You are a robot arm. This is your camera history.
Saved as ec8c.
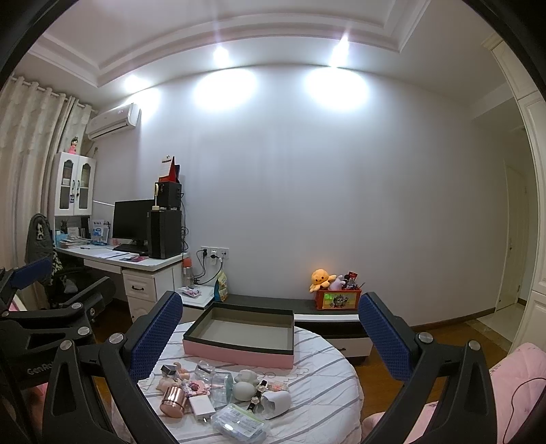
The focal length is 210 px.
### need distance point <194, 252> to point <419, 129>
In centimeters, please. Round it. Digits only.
235

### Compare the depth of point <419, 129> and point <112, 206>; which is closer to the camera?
point <419, 129>

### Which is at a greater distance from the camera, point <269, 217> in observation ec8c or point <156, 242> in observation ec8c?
point <269, 217> in observation ec8c

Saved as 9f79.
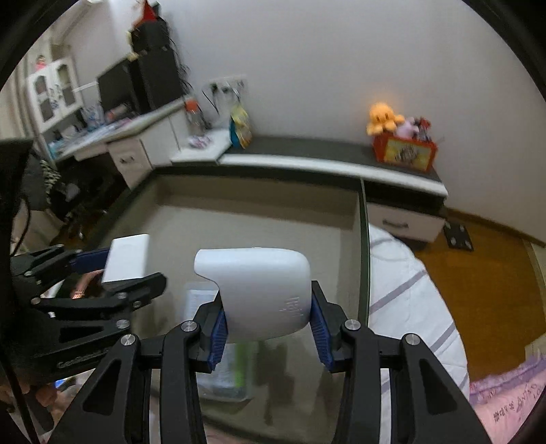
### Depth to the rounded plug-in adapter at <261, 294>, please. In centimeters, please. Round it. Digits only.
8

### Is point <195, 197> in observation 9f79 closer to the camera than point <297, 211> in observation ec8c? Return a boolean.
true

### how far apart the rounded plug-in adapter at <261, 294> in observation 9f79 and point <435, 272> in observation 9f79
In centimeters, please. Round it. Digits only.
120

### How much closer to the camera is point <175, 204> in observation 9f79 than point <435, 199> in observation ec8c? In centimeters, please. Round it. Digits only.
118

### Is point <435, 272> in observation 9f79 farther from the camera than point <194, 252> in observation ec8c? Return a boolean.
false

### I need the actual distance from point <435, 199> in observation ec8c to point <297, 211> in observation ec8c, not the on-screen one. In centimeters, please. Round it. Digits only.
131

